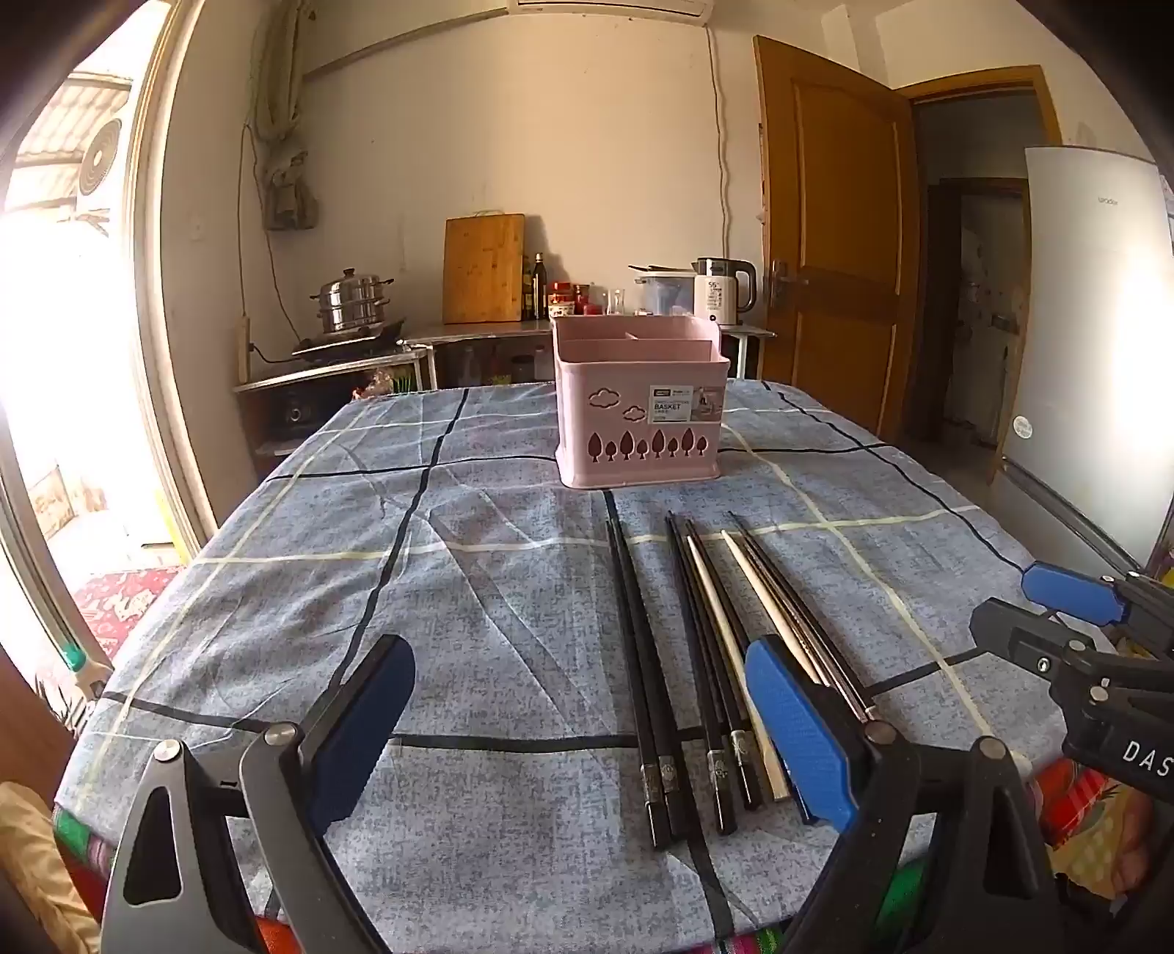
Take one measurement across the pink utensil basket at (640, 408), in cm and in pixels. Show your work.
True span ≈ 14.5 cm
Edge pixels: (557, 403), (725, 398)
Span in the image = sqrt((725 - 557)^2 + (403 - 398)^2) = 168 px
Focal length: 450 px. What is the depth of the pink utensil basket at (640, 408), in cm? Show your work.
Distance = focal length * true span / span in the image = 450 * 14.5 / 168 = 38.8 cm
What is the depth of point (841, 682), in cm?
19.0
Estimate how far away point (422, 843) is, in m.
0.130
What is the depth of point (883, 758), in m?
0.058
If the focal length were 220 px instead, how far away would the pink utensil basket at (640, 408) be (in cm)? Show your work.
Distance = focal length * true span / span in the image = 220 * 14.5 / 168 = 19.0 cm
